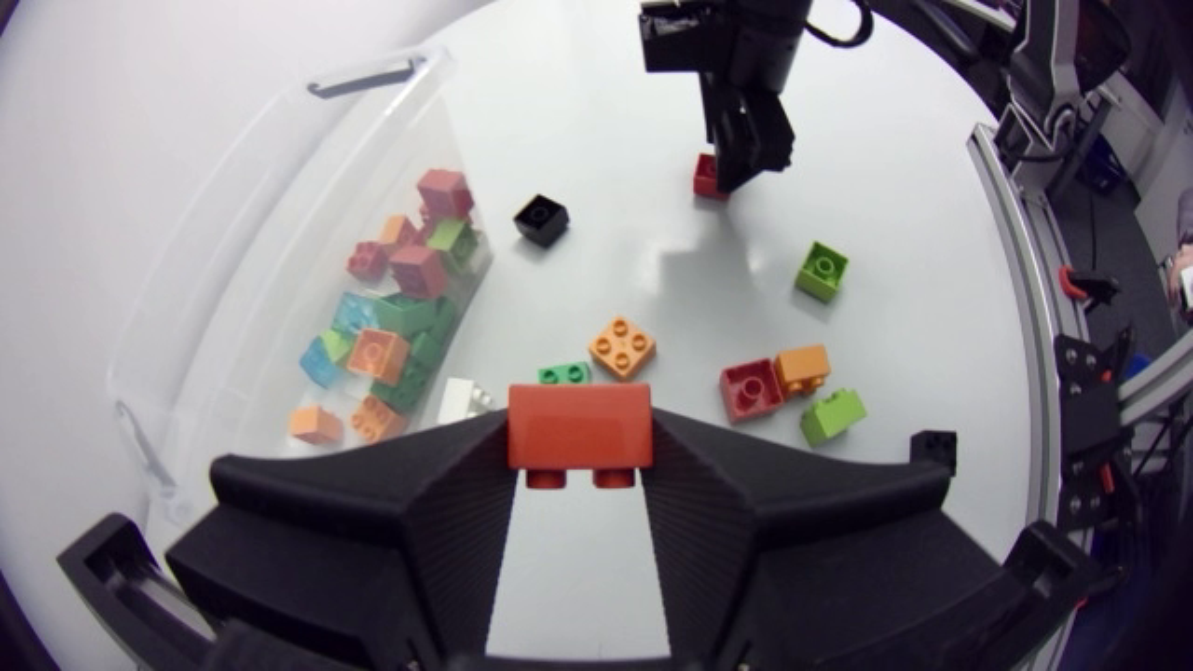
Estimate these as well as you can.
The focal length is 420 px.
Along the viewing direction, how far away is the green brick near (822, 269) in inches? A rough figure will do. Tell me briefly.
Roughly 11 inches from the viewpoint.
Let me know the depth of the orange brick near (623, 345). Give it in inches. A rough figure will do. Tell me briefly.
Roughly 10 inches from the viewpoint.
